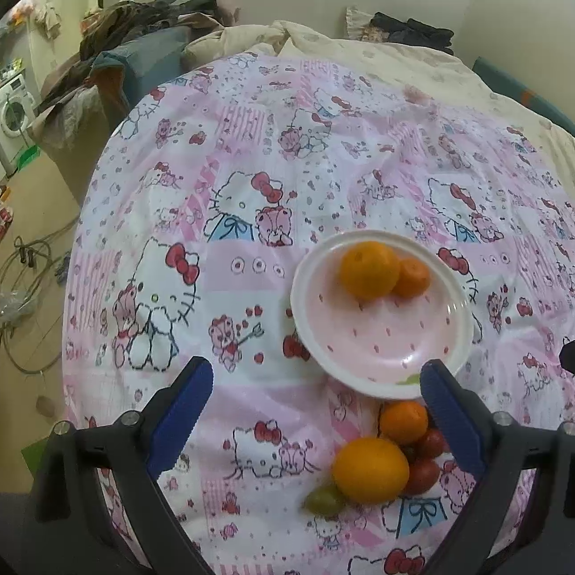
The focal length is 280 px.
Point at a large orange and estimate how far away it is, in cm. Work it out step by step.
Location: (369, 270)
Endpoints: (343, 256), (395, 285)
Size in the image = sqrt((395 - 343)^2 + (285 - 256)^2) = 60 px
Physical size ≈ 6.2 cm
Distance = focal length * physical size / size in the image = 280 * 6.2 / 60 = 28.9 cm
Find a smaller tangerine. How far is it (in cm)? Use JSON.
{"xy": [414, 280], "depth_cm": 28.5}
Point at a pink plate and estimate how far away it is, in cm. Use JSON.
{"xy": [374, 346], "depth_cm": 26.8}
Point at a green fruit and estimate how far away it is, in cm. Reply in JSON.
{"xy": [325, 502], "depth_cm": 16.4}
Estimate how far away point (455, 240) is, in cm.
34.6
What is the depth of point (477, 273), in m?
0.32
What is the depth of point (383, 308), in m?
0.29
